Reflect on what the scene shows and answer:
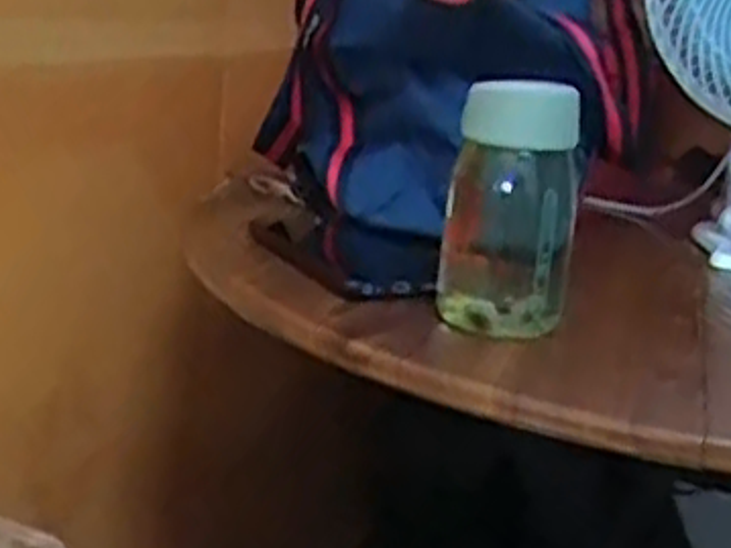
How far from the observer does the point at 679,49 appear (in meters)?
0.764

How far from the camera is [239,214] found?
0.890 m

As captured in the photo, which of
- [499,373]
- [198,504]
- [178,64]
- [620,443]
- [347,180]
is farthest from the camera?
[198,504]

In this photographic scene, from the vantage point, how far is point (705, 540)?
1079 millimetres

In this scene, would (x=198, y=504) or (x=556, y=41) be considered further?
(x=198, y=504)

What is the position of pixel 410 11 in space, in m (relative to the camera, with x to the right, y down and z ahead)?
(0.028, -0.162, 0.719)

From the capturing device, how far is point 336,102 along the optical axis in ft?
2.659

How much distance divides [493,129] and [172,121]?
533 millimetres

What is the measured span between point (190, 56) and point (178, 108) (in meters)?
0.049

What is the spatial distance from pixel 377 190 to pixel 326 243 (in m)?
0.062

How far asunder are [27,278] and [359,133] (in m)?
0.275

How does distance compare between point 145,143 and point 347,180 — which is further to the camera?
point 145,143

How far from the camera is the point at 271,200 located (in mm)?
907

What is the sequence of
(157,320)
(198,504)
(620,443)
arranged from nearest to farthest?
(620,443)
(157,320)
(198,504)

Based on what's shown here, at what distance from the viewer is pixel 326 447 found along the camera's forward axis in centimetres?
132.5

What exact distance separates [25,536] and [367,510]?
0.863m

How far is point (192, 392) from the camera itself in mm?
1262

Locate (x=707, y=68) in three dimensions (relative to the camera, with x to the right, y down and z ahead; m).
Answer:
(0.220, -0.132, 0.745)

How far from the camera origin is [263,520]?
4.498 ft

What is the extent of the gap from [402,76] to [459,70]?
41 mm

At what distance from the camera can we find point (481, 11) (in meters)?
0.714

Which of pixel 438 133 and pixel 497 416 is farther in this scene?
pixel 438 133

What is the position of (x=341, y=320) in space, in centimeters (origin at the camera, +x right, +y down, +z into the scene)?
(-1.3, 2.6, 64.2)
